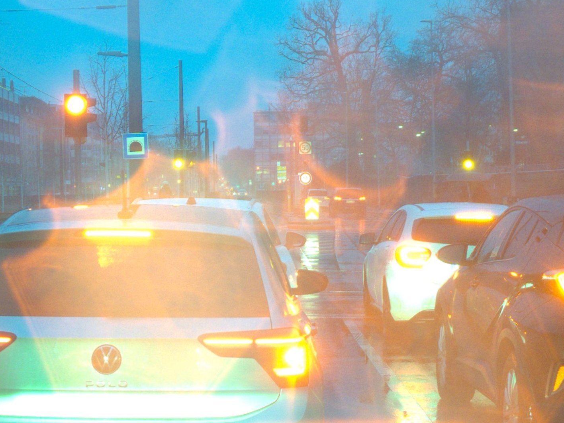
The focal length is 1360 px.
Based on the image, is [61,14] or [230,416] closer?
[230,416]

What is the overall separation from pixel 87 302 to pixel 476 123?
9100 millimetres

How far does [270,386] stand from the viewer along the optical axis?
519 cm

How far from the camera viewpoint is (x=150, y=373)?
513cm

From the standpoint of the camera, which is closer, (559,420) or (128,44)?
(559,420)

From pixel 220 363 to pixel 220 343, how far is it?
3.0 inches

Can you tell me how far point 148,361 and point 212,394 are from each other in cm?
27

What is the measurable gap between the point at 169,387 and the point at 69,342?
1.37 feet

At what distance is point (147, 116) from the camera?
31741 millimetres

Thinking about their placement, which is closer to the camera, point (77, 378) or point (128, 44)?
point (77, 378)

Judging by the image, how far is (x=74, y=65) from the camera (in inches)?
1236

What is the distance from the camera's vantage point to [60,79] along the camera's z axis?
103 feet

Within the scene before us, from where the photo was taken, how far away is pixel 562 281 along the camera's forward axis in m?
6.98

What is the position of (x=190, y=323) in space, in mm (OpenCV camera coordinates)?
(-347, 425, 5195)

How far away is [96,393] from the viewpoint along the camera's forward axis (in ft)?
16.9

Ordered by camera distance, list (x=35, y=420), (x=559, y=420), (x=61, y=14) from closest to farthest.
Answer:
1. (x=35, y=420)
2. (x=559, y=420)
3. (x=61, y=14)

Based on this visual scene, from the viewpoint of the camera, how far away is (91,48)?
3147cm

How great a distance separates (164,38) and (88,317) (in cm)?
2680

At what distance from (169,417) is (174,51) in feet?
88.4

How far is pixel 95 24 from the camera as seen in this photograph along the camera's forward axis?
31.2m

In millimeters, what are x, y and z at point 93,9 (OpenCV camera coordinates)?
(-4355, -4623, 31385)

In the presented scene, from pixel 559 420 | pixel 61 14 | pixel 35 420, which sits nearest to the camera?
pixel 35 420

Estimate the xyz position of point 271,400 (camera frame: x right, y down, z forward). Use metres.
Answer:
(-0.04, 0.71, 5.19)
